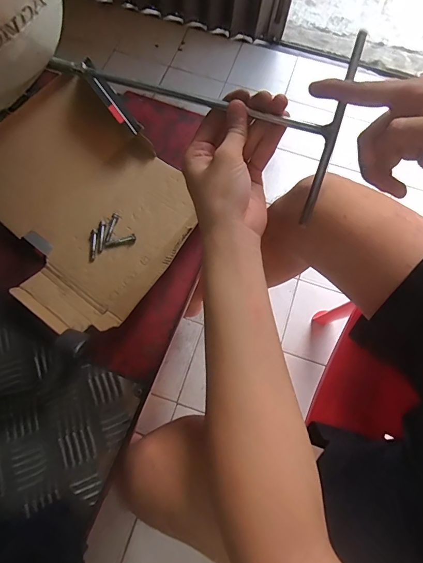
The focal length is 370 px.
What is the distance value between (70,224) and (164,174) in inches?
5.74

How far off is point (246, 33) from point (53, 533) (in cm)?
141.6

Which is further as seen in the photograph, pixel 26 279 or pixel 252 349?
pixel 26 279

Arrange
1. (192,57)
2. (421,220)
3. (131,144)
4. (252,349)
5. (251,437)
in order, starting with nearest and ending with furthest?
(251,437)
(252,349)
(421,220)
(131,144)
(192,57)

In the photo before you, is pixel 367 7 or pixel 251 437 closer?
pixel 251 437

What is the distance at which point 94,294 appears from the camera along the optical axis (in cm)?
45.7

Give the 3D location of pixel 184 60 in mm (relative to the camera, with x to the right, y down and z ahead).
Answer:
(-85, -705, 1178)

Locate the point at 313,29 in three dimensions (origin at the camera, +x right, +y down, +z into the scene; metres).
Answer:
(0.372, -0.918, 1.345)

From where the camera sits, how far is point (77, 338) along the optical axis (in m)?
0.412

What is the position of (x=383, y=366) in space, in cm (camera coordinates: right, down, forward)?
(24.6, 12.2, 52.8)

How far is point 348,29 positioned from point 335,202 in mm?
1295

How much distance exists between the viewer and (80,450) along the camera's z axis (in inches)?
15.49

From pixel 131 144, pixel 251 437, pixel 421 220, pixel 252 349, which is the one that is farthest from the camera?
pixel 131 144

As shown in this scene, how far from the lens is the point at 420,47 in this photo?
1.357 meters

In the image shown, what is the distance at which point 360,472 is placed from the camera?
400mm

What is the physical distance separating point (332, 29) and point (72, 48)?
3.039ft

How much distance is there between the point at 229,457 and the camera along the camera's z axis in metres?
0.255

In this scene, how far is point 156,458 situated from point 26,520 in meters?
0.176

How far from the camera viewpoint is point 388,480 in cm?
39.6

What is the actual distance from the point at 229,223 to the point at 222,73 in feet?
3.536

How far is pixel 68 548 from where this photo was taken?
35.3 centimetres

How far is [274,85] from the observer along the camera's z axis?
1227 mm

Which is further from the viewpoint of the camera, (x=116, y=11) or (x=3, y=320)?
(x=116, y=11)
